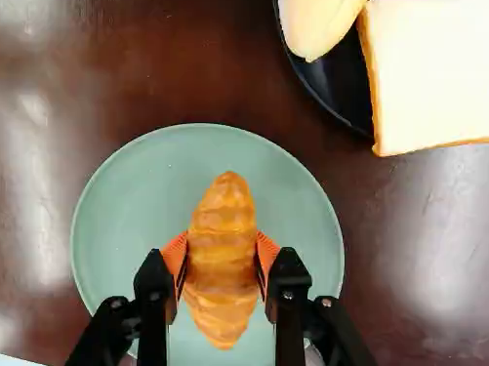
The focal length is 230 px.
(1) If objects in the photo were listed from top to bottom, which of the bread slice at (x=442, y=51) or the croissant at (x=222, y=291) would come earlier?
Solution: the bread slice
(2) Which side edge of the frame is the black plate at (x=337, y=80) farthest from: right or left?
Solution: left
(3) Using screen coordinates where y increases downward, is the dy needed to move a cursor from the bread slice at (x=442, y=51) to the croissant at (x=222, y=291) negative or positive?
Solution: positive
